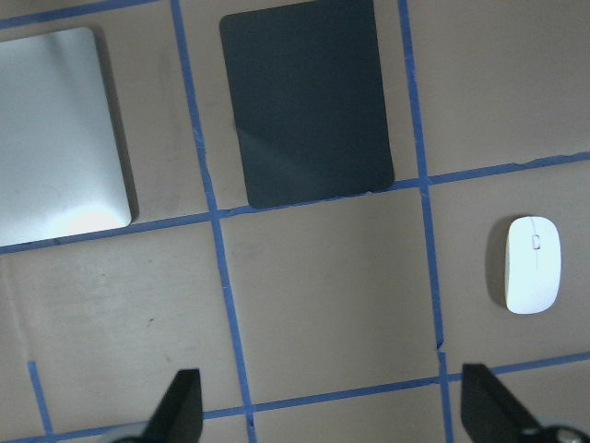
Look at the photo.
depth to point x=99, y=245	48.4 cm
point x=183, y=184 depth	47.5 cm
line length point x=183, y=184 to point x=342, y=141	18.2 cm
